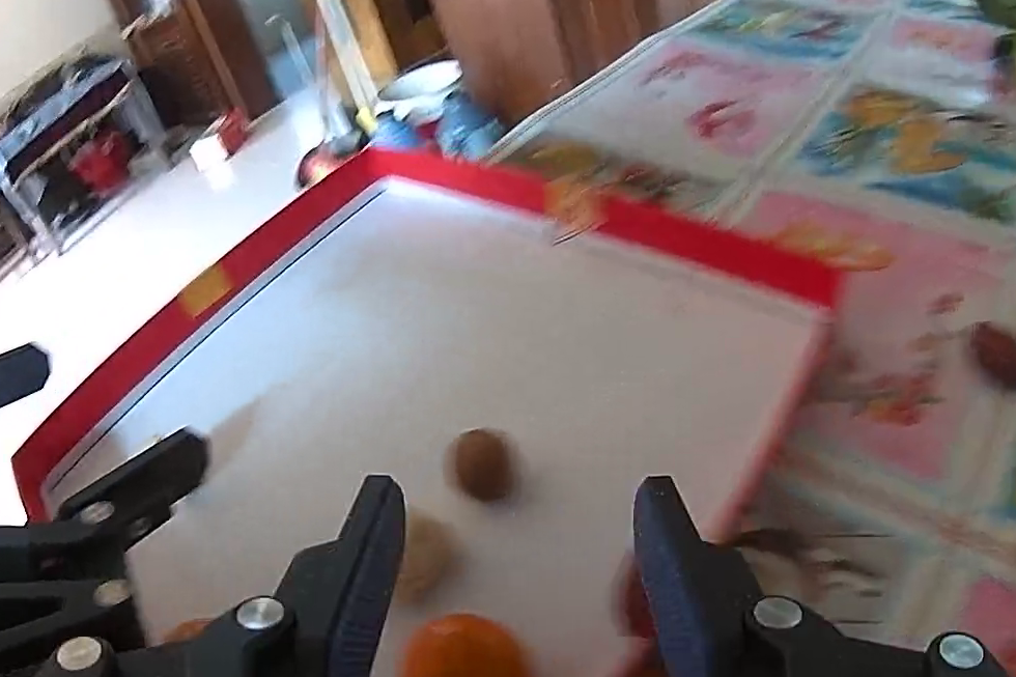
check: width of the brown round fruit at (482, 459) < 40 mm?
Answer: yes
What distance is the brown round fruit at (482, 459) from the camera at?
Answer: Approximately 184 mm.
